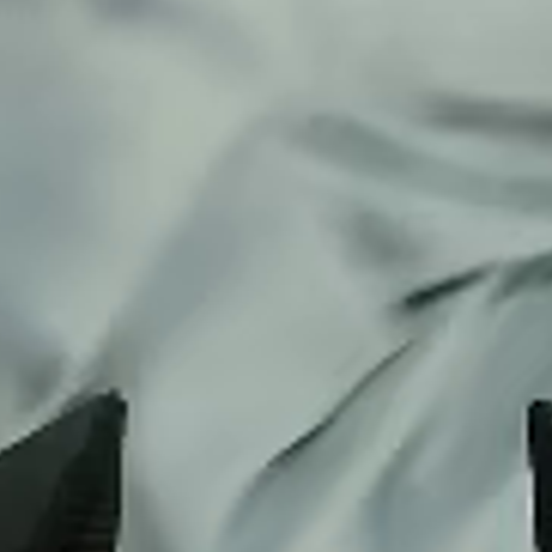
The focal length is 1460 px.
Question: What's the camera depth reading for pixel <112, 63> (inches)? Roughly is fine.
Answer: 12 inches

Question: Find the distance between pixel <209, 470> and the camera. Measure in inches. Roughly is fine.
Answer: 13 inches

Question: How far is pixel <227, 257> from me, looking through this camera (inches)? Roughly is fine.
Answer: 13 inches

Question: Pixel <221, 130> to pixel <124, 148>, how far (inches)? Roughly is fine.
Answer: 1 inch

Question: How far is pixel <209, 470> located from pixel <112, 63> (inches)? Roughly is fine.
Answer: 4 inches

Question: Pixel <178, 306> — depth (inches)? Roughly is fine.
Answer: 13 inches

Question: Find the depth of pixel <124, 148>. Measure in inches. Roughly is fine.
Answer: 12 inches

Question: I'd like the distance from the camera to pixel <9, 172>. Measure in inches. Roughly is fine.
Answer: 12 inches

